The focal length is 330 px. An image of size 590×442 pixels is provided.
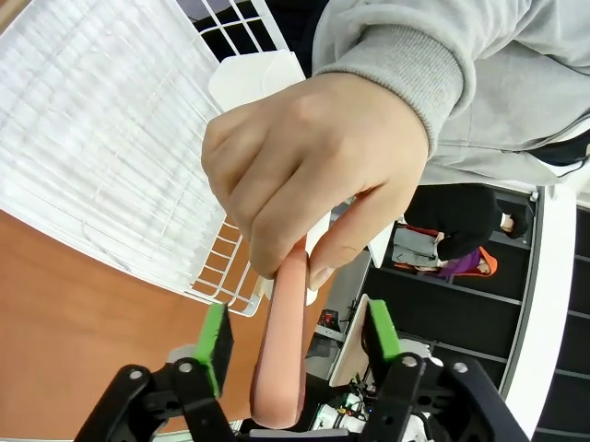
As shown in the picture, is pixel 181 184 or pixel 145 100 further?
pixel 181 184

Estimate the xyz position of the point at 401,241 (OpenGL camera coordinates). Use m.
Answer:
(1.059, -0.155, -3.197)

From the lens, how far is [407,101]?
174 mm

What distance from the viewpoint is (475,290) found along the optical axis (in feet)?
14.382

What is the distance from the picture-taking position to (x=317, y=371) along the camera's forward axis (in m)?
2.571

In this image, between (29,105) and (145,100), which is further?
(145,100)

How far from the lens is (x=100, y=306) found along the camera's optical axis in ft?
1.196

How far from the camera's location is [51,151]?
10.66 inches

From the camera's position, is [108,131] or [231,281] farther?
[231,281]

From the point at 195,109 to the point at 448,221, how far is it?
212.2cm

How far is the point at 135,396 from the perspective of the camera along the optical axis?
0.279 feet

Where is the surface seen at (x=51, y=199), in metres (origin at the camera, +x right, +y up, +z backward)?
(-0.254, 0.028, -0.283)

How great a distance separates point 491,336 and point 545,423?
1699 millimetres

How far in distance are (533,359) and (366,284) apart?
2838 millimetres

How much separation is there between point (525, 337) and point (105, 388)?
505.0cm

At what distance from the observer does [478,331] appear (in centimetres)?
412.8

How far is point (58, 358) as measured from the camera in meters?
0.311
